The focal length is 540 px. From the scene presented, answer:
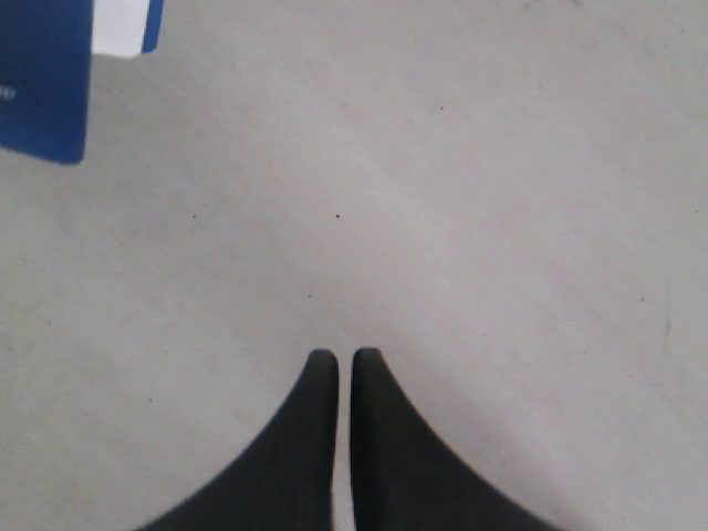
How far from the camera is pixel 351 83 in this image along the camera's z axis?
27.7 centimetres

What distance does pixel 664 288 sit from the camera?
0.300 meters

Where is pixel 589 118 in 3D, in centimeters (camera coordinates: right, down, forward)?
(12.9, -6.7, 29.9)

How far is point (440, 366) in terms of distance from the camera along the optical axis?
275 mm

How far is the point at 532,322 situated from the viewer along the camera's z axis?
28.5cm

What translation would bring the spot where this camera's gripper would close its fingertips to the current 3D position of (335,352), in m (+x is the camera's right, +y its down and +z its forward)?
(-0.008, 0.022, 0.147)

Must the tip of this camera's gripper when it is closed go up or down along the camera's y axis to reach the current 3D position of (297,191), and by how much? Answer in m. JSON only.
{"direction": "up", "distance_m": 0.057}

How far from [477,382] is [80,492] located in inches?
7.55

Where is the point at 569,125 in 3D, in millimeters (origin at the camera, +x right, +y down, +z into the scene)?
(117, -63, 296)

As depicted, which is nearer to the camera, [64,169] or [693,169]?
[64,169]

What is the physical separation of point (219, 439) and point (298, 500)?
0.207 metres

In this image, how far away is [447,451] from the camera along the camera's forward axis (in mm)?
79

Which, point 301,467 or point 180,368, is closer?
point 301,467

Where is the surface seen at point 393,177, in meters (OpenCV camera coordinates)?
(0.021, -0.033, 0.278)

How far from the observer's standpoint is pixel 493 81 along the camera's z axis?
290mm

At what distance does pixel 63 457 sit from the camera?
9.62 inches

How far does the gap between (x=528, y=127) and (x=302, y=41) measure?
0.126 m

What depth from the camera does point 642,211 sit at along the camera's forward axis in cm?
30.1

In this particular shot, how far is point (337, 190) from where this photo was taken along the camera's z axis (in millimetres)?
272

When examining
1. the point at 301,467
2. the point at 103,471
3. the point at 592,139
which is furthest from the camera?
the point at 592,139

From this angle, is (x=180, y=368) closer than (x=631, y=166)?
Yes

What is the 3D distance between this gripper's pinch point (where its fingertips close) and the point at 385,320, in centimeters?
15.3

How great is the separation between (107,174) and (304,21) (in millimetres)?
121

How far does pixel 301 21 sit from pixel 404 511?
0.257 m

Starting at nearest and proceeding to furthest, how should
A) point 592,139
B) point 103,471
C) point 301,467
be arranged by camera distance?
point 301,467, point 103,471, point 592,139

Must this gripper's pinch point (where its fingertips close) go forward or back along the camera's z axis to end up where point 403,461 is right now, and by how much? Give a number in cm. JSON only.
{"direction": "back", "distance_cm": 4.5}

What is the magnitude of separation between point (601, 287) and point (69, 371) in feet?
0.874
